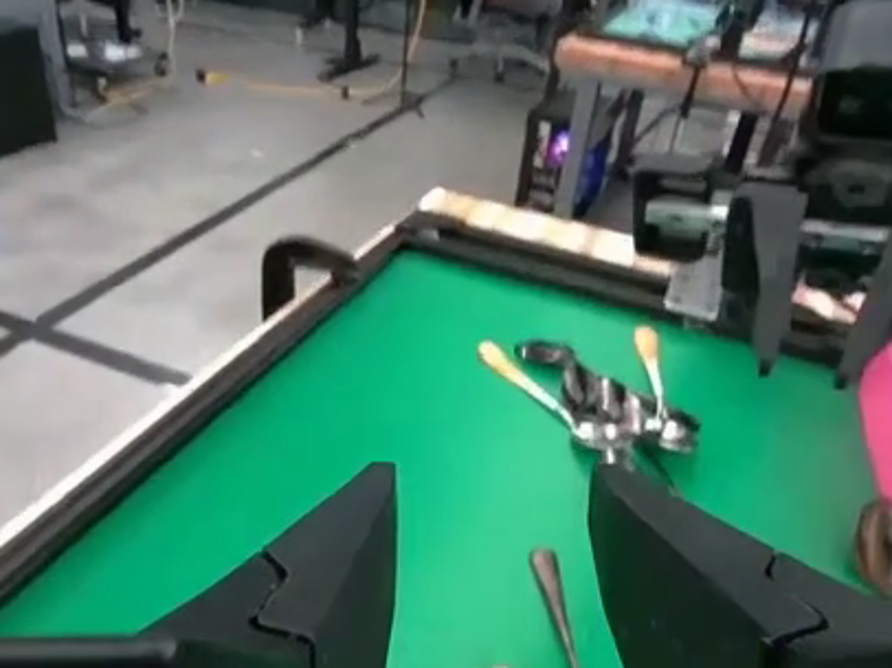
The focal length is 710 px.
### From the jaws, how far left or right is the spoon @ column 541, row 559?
6 cm to the right.

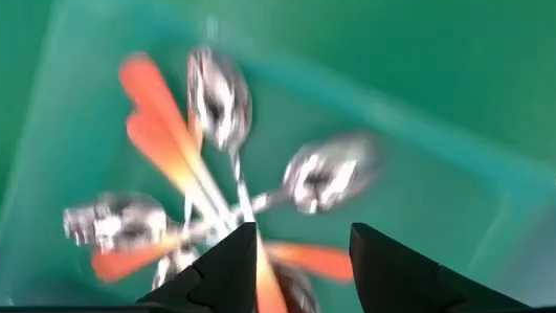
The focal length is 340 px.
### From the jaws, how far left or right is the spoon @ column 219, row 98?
4 cm to the left.

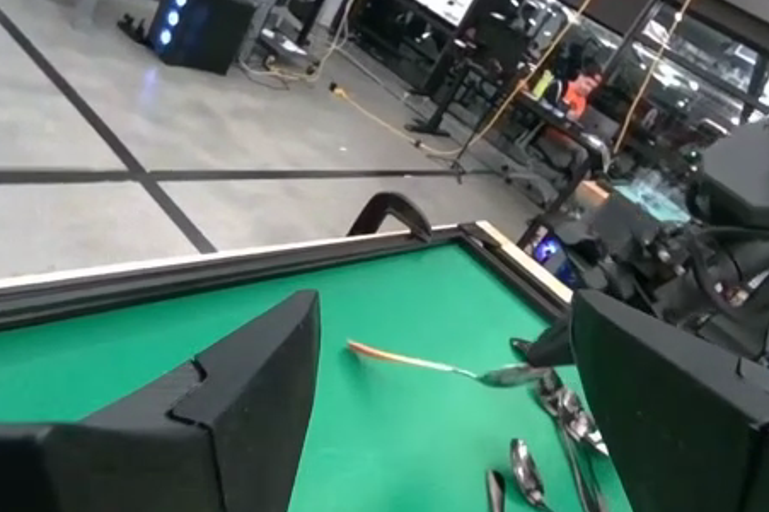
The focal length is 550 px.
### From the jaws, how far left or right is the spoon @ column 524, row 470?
9 cm to the right.

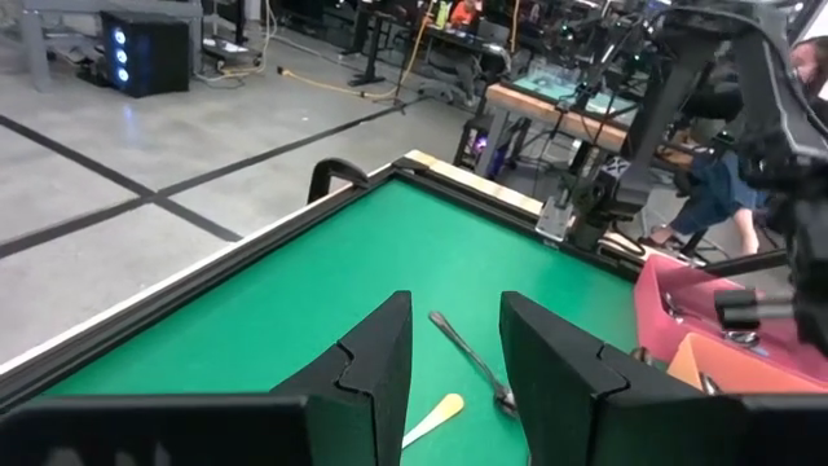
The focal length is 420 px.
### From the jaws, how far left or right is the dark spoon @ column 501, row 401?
7 cm to the right.

